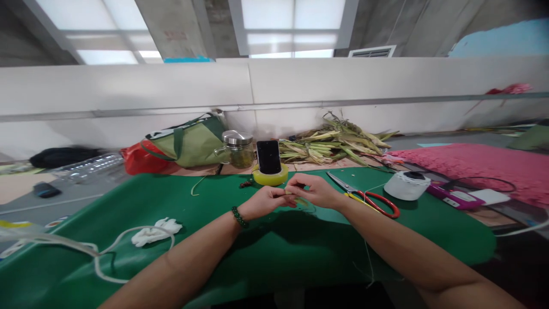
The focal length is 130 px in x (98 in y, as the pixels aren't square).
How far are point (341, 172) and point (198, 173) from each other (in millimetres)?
555

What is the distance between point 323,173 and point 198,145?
477 millimetres

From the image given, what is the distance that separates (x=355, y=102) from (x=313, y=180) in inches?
26.68

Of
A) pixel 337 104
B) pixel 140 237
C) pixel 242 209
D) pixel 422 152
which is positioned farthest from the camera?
pixel 337 104

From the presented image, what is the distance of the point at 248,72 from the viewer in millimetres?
553

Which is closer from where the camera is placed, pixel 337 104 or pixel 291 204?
pixel 291 204

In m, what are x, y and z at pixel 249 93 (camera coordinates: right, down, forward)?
(-0.102, -0.381, 0.614)

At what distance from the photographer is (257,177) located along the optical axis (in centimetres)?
44.9

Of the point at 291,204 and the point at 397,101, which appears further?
the point at 397,101

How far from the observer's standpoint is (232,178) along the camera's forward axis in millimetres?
485

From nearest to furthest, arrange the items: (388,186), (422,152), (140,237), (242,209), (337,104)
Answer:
(242,209), (140,237), (388,186), (422,152), (337,104)

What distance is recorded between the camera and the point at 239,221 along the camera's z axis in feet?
0.778

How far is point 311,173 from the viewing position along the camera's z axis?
0.495 meters

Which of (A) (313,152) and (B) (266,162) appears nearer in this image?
(B) (266,162)

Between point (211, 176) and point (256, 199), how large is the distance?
0.296 meters

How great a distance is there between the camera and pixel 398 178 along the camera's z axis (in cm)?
35.8

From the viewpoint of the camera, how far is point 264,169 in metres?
0.453

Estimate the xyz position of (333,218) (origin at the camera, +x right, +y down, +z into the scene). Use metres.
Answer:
(0.150, 0.198, 0.323)

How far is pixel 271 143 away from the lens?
44.6 cm

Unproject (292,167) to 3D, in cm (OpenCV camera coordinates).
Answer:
(8.1, 5.8, 53.6)

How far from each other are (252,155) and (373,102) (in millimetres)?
710

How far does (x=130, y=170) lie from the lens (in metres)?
0.497

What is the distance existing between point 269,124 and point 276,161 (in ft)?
1.242
